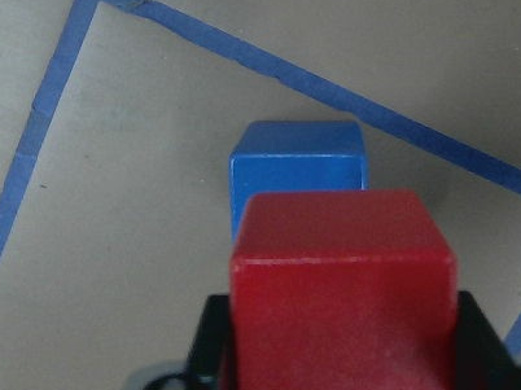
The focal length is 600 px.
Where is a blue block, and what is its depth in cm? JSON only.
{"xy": [298, 170], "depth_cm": 21.1}
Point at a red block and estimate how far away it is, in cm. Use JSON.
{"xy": [342, 292], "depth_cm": 13.1}
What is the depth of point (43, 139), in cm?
26.9
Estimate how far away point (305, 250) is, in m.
0.134
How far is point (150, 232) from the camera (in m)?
0.275
